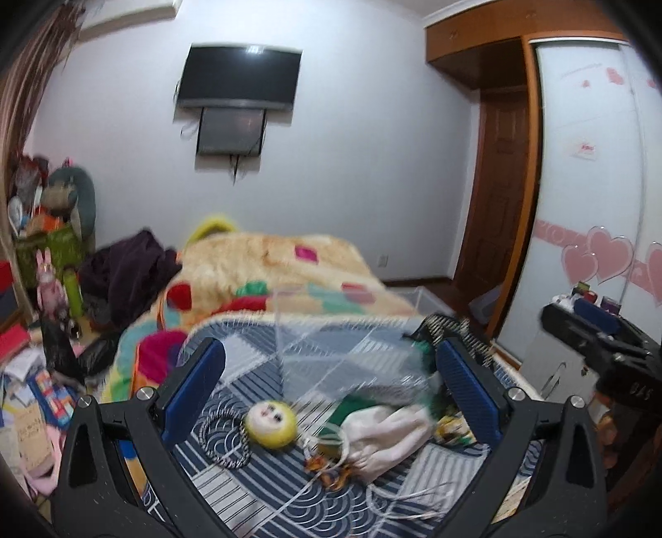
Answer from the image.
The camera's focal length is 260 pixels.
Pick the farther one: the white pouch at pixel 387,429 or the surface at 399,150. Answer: the surface at 399,150
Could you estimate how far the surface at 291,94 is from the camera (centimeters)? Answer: 128.0 cm
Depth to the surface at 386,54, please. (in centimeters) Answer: 140.5 cm
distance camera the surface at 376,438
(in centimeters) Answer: 16.5 cm
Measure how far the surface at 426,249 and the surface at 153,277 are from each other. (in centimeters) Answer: 210.7 cm
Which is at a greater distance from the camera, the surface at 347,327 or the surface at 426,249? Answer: the surface at 426,249
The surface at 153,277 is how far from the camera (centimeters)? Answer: 60.9 cm
